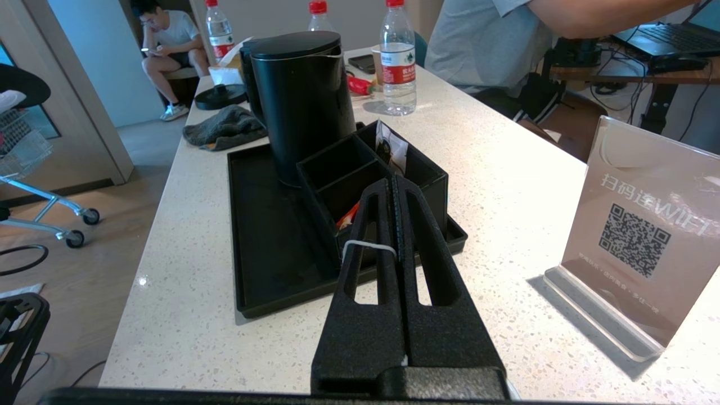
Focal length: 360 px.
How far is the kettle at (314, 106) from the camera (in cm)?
48.3
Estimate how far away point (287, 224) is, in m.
0.459
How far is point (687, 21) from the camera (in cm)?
105.8
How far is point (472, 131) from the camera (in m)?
0.612
